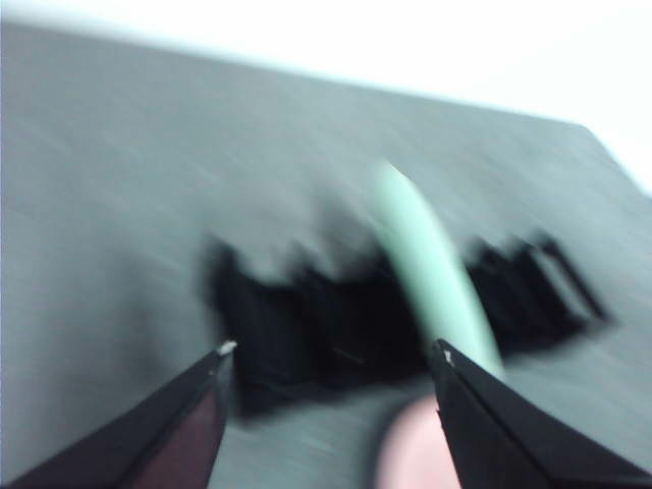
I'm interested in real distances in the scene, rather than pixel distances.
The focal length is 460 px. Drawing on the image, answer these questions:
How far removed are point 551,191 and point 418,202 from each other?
1.798 ft

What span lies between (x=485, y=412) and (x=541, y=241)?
523 mm

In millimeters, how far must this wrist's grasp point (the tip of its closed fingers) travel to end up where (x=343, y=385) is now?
280

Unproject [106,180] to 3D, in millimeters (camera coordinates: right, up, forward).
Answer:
(-224, 63, 458)

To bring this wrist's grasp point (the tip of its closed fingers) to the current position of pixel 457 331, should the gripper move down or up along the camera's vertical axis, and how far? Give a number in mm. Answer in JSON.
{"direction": "down", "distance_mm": 30}

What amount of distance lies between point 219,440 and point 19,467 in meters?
0.269

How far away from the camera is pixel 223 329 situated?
0.388 metres

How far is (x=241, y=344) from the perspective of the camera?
1.101 feet

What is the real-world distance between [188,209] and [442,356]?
40.9cm

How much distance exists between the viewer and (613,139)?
40.42 inches

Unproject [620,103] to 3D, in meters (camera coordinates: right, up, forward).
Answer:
(0.623, 0.308, 1.009)

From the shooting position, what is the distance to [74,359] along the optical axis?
1.139ft

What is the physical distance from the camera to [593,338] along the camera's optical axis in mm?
587

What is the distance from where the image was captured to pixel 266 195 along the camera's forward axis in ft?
1.740

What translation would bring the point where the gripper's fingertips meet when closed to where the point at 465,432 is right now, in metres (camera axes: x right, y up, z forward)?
(0.027, -0.010, -0.026)

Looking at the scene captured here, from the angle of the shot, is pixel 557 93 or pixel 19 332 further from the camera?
pixel 557 93

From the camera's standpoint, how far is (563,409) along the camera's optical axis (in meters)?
0.497

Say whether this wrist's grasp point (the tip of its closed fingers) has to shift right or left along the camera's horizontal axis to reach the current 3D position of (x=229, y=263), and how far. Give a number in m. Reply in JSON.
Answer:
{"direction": "left", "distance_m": 0.081}

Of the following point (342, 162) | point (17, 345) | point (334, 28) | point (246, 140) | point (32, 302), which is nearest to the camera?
point (17, 345)

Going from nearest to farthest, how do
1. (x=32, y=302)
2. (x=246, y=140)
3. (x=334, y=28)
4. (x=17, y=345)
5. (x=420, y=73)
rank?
(x=17, y=345)
(x=32, y=302)
(x=246, y=140)
(x=334, y=28)
(x=420, y=73)

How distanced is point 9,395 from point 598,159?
1020 mm

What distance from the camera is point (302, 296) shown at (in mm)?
436

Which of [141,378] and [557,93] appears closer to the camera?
[141,378]

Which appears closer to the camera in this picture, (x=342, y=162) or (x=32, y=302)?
(x=32, y=302)

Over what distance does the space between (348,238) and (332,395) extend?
0.198 meters

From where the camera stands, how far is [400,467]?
0.388 m

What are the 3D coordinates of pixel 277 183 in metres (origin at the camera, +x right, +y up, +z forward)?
(-0.067, 0.073, 0.549)
